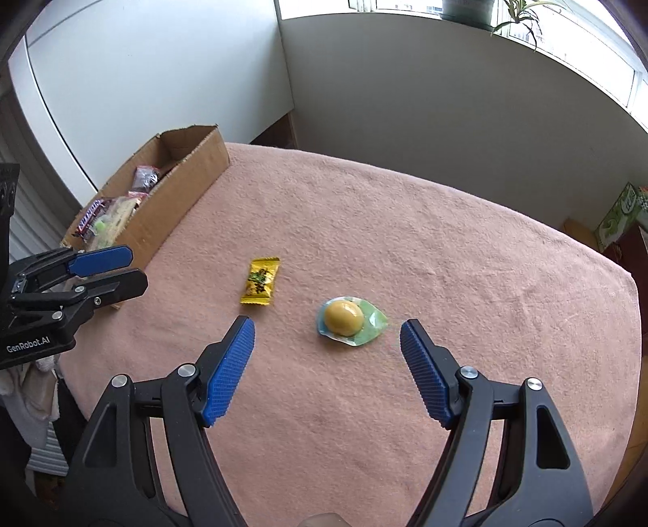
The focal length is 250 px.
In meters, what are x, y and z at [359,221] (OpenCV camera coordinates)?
(0.033, -0.033, 0.238)

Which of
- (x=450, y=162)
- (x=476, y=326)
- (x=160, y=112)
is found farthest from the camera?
(x=450, y=162)

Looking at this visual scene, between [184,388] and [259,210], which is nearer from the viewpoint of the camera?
[184,388]

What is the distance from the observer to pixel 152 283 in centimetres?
22.1

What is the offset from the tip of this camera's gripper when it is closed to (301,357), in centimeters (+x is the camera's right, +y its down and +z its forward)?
(-1.9, 3.8, 4.3)

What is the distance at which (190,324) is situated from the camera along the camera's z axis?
0.192 m

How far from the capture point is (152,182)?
0.948 feet

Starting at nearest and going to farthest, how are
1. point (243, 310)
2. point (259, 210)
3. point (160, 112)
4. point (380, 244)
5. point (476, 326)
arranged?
1. point (476, 326)
2. point (243, 310)
3. point (380, 244)
4. point (259, 210)
5. point (160, 112)

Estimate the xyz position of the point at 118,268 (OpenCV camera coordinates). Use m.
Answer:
(-0.174, 0.010, 0.156)

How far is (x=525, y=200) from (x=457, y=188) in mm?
231

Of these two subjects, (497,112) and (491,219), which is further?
(497,112)

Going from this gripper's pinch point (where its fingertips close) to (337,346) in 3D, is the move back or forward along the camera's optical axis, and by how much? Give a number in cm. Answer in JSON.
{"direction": "forward", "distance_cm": 4.6}

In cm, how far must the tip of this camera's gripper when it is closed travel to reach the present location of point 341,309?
4.4

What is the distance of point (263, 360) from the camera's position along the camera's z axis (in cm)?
17.2

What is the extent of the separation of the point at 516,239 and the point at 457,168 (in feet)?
1.705

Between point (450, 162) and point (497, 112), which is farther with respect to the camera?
point (450, 162)

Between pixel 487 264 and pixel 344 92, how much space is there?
632 millimetres

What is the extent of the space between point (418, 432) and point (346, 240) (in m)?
0.172

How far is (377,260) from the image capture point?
0.696 ft

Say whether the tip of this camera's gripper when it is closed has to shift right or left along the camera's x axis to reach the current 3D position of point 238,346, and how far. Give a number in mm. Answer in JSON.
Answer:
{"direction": "left", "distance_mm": 36}

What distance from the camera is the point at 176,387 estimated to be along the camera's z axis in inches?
2.37

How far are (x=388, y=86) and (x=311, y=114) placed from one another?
0.276 metres

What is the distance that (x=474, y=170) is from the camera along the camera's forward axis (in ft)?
1.969

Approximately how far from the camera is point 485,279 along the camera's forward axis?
188mm

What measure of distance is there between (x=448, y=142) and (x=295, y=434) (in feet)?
2.358

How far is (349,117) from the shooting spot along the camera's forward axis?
0.665m

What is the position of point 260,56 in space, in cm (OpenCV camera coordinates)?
(-17.3, -52.9, 49.3)
